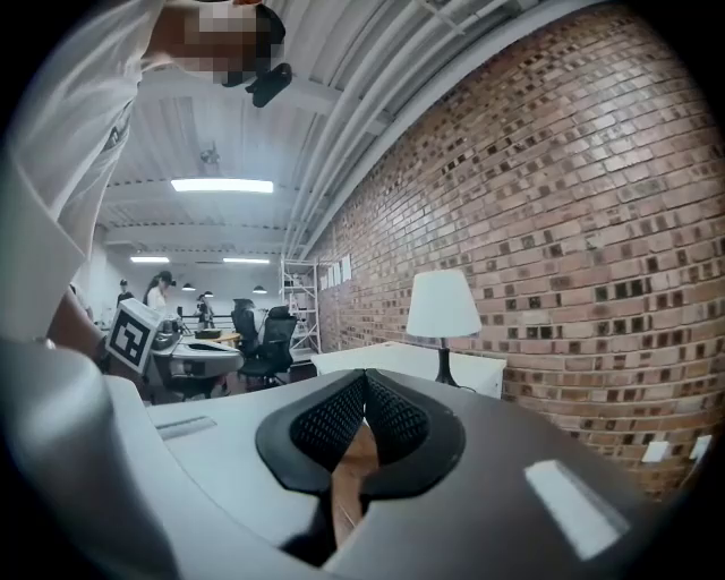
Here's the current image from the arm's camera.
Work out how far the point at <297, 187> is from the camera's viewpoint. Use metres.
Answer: 2.451
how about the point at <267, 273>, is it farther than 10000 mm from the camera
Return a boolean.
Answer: False
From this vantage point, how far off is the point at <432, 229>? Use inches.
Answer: 37.2
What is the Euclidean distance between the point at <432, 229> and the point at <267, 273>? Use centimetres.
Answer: 514.2
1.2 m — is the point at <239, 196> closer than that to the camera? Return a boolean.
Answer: False
